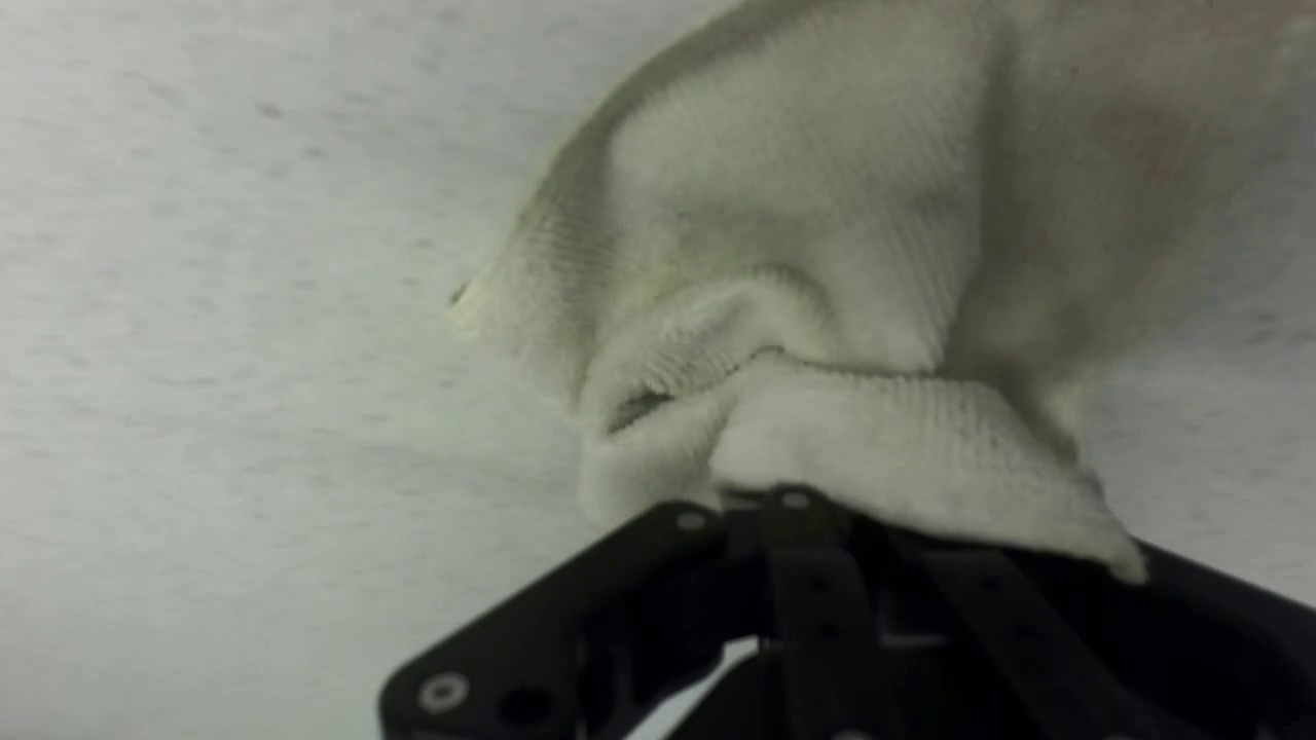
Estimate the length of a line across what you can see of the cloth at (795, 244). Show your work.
Physical size ≈ 13.7 cm
Edges: (522, 215), (1180, 286)
Apparent size = √((1180 − 522)² + (286 − 215)²) = 662 px
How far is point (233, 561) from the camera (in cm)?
23.3
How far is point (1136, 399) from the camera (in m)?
0.181
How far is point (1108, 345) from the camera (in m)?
0.163
